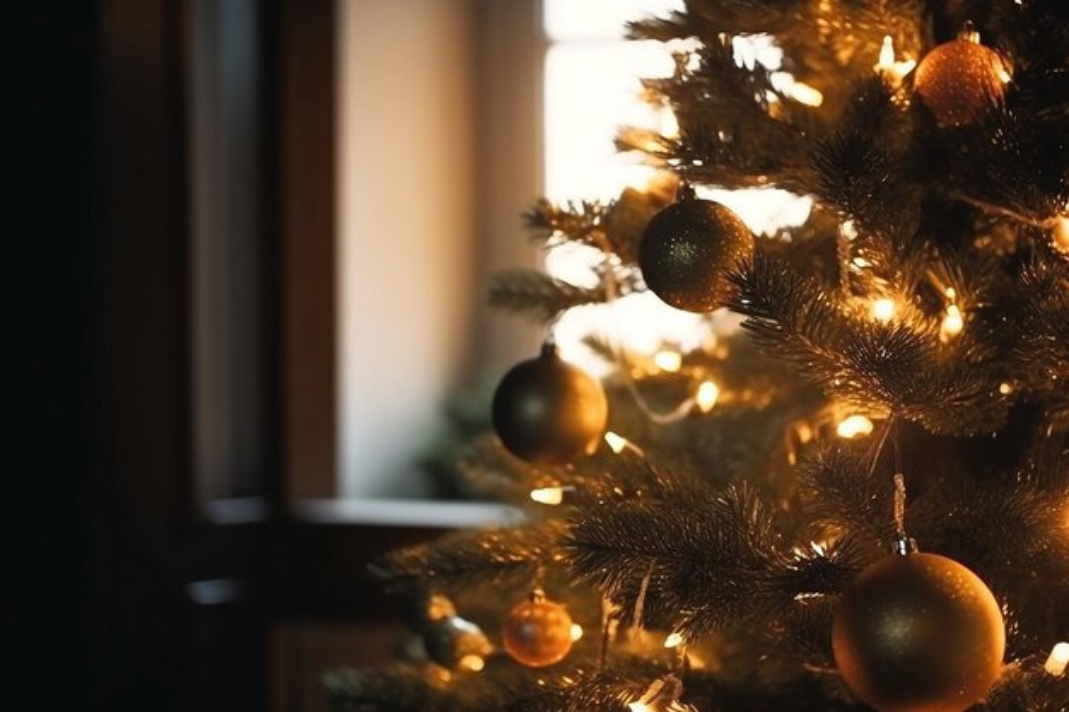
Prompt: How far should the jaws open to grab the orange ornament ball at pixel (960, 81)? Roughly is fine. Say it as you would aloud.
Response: Two inches

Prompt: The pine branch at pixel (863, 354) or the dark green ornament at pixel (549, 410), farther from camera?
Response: The dark green ornament

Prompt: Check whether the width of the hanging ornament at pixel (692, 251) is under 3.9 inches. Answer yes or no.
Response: Yes

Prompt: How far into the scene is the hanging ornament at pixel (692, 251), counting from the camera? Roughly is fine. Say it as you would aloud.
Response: Forty-two inches

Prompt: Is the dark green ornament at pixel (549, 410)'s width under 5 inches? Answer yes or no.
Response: Yes

